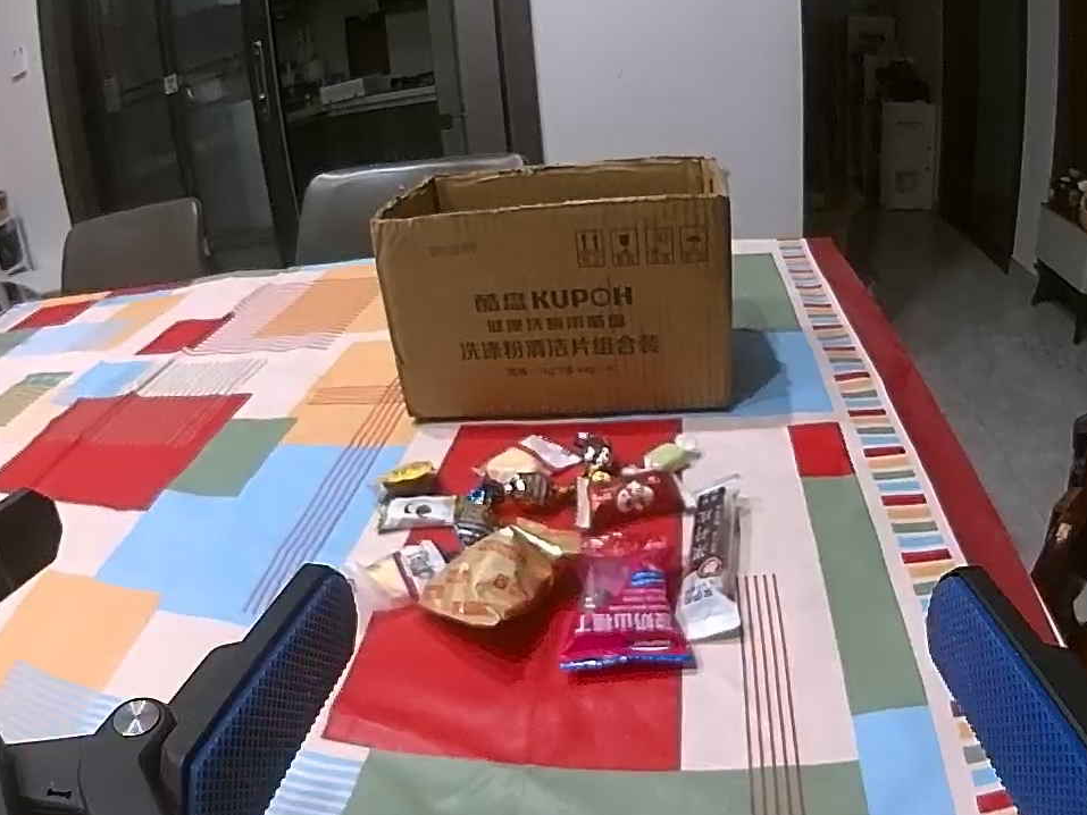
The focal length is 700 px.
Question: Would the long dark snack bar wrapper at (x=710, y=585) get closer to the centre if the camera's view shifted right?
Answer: yes

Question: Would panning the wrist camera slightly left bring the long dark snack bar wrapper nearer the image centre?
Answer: no

